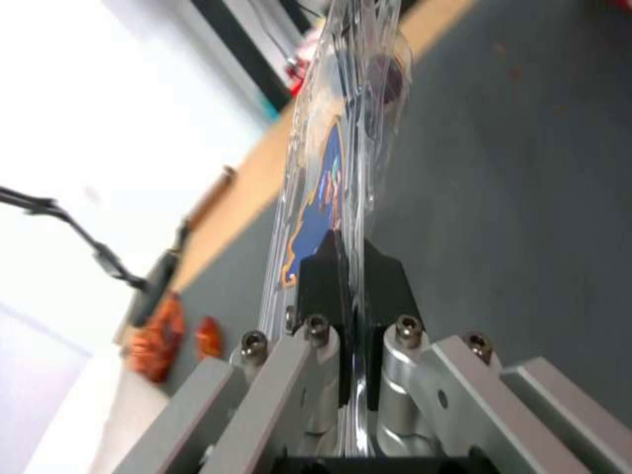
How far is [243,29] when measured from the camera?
71.7 cm

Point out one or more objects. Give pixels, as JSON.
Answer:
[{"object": "takeout container", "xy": [330, 178]}]

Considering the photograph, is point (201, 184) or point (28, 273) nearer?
point (201, 184)

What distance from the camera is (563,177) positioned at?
178mm

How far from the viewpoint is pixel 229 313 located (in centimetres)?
41.0

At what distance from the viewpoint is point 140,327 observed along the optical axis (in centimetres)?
66.6

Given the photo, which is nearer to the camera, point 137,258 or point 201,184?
point 201,184

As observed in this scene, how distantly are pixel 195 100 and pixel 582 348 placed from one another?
697 mm

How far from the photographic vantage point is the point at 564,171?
0.179m

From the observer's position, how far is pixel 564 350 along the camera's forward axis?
0.143m

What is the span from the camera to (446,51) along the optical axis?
0.318 metres

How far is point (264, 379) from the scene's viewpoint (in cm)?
7.1

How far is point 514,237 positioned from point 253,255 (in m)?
0.326

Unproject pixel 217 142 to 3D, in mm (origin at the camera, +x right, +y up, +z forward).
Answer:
(-213, 150, 683)

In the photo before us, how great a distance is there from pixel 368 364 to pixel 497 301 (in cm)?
11.3

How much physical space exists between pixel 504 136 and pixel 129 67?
647mm

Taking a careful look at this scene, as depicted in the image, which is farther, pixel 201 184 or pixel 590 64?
pixel 201 184

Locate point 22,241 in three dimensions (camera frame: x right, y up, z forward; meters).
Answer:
(-0.812, -0.012, 0.874)
